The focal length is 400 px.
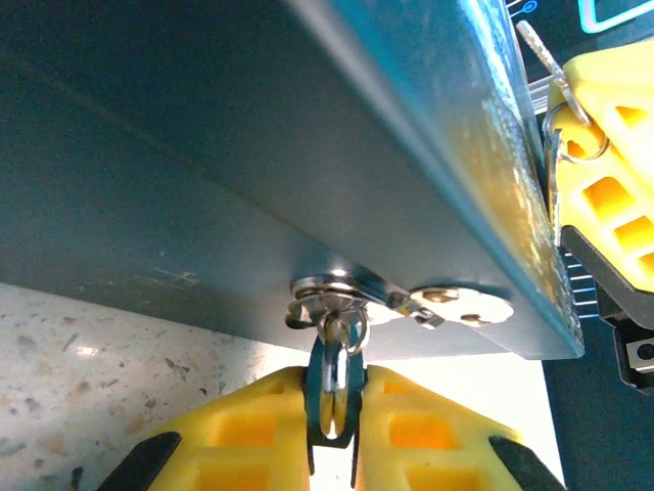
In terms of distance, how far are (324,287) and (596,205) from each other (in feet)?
0.258

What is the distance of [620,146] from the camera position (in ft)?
0.286

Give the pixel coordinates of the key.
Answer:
(533, 46)

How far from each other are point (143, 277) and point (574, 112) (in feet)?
0.316

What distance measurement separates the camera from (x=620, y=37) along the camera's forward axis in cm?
57.5

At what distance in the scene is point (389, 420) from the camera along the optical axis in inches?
2.63

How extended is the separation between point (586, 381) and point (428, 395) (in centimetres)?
59.0

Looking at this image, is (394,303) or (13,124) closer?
(13,124)

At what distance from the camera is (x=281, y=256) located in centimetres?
6.2

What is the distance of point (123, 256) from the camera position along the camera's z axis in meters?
0.060

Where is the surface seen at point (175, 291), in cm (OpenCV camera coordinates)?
(-2.8, 0.9, 7.4)

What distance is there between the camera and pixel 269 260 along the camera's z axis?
0.063m

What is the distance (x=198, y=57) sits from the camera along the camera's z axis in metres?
0.031

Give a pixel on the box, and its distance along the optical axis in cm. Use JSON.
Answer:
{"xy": [255, 152], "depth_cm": 4.0}

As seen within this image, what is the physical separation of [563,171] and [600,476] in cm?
58.3

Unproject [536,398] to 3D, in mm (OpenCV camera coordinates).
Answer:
(233, 170, 437)

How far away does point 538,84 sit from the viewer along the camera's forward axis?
0.652m

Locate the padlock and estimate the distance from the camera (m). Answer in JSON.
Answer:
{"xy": [335, 352], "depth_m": 0.074}

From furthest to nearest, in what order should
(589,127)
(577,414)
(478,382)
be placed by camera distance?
1. (577,414)
2. (478,382)
3. (589,127)

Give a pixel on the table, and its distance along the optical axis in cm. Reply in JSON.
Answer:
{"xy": [72, 359], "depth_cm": 7.2}

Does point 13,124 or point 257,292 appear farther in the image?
point 257,292
